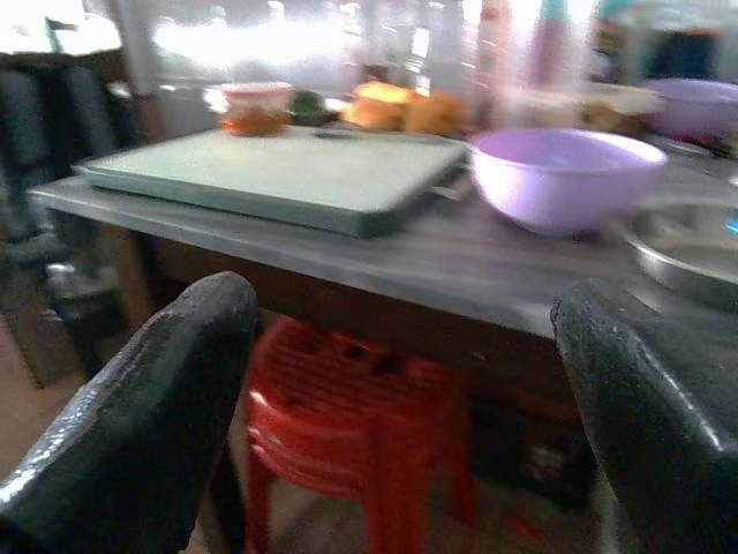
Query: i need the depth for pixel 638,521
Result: 7.0 cm
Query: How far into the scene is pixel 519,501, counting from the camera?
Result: 96.3 cm
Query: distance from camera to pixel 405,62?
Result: 78.6 cm
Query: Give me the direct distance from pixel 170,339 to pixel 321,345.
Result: 63.0 cm
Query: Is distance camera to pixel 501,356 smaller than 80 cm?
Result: yes
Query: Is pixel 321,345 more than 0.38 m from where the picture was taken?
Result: yes
